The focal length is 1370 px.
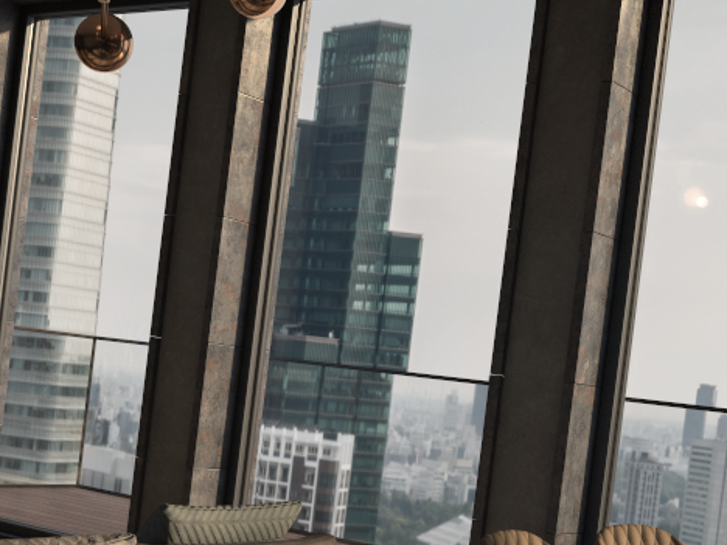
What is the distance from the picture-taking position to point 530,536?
3.01 meters

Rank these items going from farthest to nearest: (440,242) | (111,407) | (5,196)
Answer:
(5,196)
(111,407)
(440,242)

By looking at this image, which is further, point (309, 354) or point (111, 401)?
point (111, 401)

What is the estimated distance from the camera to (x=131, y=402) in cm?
714

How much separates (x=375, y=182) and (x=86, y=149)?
6.36ft

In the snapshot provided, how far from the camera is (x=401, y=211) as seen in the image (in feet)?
20.8

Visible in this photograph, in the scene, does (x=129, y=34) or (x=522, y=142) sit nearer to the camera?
(x=129, y=34)

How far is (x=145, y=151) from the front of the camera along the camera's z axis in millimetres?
7304

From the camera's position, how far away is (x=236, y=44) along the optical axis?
664cm

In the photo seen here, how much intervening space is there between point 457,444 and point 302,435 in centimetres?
85

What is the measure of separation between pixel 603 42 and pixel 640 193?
62 cm

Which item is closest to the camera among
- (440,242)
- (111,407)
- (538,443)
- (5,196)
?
(538,443)

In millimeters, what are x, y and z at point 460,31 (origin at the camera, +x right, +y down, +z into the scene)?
(433, -1072, 6293)

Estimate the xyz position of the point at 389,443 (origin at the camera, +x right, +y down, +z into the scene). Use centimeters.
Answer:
(12, 78, 621)

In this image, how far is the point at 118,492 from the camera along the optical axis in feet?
23.3

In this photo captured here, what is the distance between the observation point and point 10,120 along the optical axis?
7873 millimetres

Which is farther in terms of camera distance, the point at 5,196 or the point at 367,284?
the point at 5,196

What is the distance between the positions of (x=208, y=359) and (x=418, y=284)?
108cm

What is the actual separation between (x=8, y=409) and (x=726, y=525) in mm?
4154

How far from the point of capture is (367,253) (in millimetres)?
6417

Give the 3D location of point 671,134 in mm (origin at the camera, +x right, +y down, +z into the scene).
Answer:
(1244, -552, 5655)

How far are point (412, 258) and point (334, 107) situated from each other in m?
0.88

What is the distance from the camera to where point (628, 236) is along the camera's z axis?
223 inches
